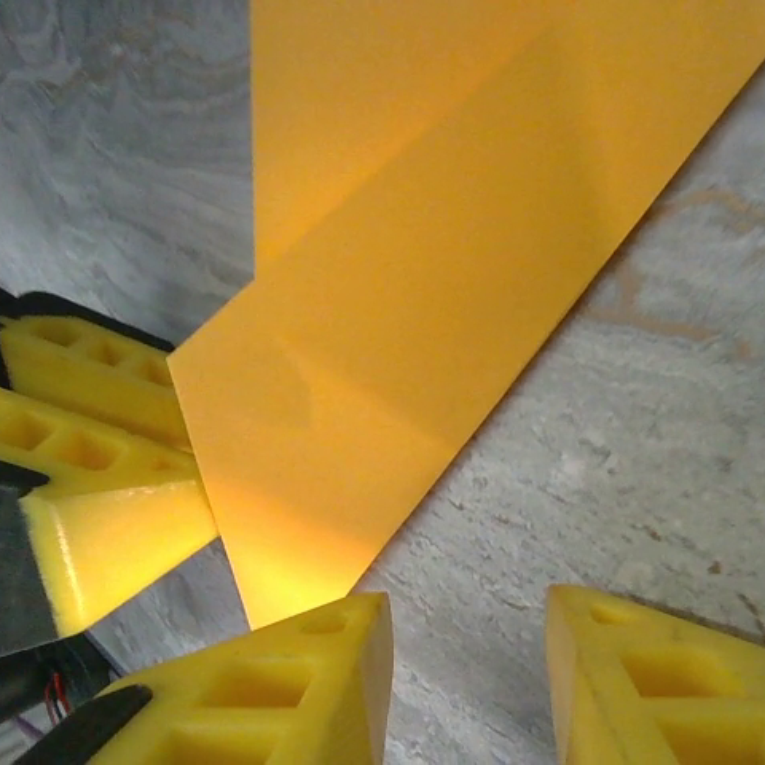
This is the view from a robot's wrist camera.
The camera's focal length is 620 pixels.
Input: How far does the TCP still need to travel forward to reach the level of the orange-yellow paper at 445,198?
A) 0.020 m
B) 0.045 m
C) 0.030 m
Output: C
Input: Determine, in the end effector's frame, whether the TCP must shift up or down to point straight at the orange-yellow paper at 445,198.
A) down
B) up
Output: B
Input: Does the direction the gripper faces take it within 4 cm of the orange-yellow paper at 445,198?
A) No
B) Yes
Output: A
